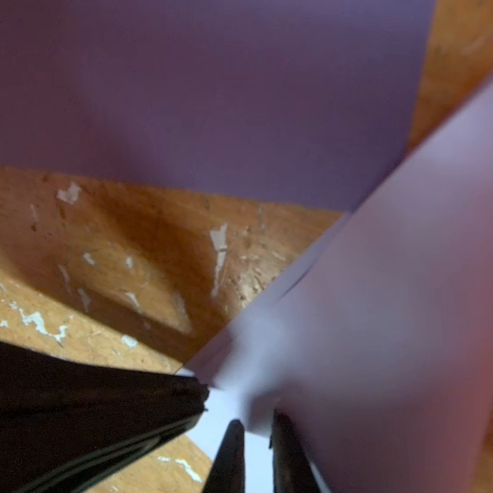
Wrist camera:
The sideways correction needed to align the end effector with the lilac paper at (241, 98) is 0.2 in to the left.
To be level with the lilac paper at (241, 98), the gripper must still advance 0.6 in.
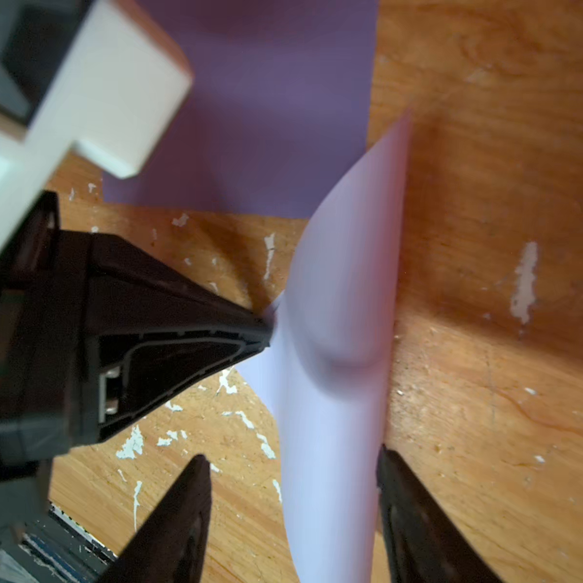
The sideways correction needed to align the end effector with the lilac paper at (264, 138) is 0.6 in to the left.
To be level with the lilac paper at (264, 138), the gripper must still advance 3.7 in.
